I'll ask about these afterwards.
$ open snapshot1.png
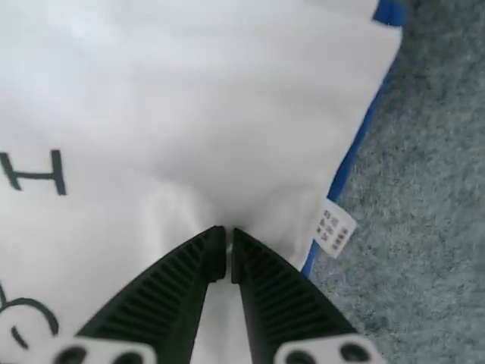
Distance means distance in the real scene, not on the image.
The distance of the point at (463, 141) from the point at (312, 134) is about 75 millimeters.
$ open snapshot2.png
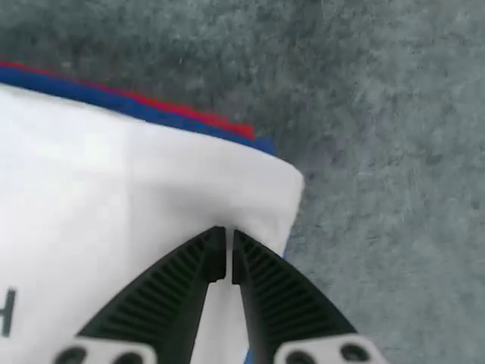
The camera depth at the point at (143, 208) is 136 millimeters.
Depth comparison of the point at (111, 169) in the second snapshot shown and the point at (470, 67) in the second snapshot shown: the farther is the point at (470, 67) in the second snapshot shown.
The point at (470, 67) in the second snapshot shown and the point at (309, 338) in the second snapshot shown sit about 201 millimeters from each other.
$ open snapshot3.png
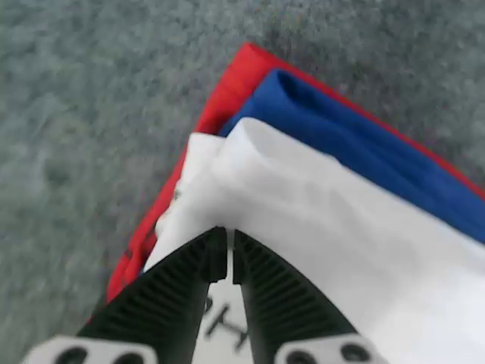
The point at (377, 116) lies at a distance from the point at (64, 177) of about 144 millimeters.
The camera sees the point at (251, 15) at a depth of 145 millimeters.
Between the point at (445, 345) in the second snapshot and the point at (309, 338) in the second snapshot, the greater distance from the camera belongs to the point at (445, 345) in the second snapshot.
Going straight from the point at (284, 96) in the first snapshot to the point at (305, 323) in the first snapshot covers 82 millimeters.
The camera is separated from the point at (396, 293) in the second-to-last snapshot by 213 millimeters.
